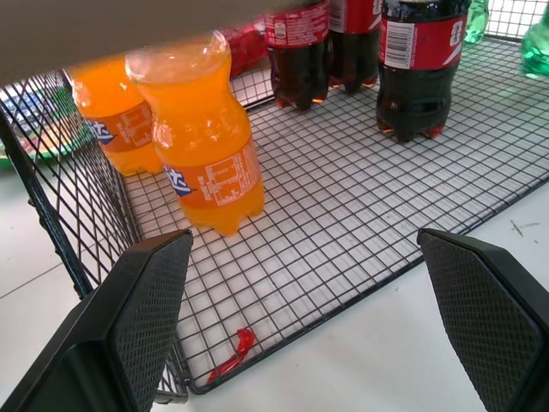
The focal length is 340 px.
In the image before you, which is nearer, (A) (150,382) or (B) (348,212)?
(A) (150,382)

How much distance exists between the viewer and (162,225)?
26.4 cm

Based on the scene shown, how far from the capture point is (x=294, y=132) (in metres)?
0.34

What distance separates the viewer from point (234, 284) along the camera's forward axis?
21.4cm

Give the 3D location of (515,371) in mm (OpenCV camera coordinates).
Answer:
(46, 31, 63)

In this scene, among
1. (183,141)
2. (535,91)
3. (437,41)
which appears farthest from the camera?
(535,91)

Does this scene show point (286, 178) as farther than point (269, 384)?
Yes

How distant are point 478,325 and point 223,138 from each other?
0.529ft

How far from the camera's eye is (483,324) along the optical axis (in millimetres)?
73

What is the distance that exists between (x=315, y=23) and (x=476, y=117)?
0.17 metres

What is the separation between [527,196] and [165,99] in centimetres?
24.5

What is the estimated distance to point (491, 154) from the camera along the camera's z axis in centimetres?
26.9

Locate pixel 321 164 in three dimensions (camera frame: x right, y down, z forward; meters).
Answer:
(0.040, -0.037, 0.293)

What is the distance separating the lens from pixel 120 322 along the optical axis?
2.40 inches

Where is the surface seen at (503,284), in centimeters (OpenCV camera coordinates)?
(4.6, 1.6, 6.8)

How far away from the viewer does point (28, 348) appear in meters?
0.20

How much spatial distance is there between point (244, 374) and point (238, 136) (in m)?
0.13

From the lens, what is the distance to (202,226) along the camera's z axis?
249 mm

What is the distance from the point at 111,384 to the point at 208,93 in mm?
157

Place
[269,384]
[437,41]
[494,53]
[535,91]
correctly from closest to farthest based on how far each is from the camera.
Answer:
[269,384], [437,41], [535,91], [494,53]

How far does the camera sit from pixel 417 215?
0.765ft

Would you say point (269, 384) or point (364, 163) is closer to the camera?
point (269, 384)

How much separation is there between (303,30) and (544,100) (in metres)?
0.24
